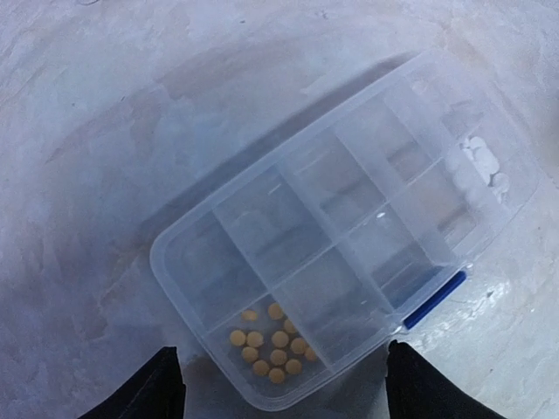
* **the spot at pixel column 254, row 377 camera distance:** 3.9 inches
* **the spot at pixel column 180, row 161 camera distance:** 4.4 inches
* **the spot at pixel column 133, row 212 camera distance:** 4.4 inches
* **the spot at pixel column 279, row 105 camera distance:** 4.5 inches
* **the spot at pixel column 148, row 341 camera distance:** 4.1 inches
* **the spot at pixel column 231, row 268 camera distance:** 4.2 inches
